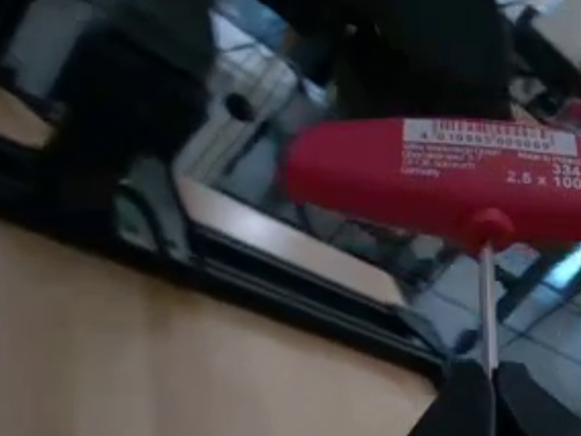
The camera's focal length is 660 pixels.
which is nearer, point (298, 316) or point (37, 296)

point (37, 296)

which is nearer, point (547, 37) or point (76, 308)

point (76, 308)

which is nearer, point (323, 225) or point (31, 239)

point (31, 239)

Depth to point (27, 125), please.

58.3 cm

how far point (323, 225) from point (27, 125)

236.5 cm

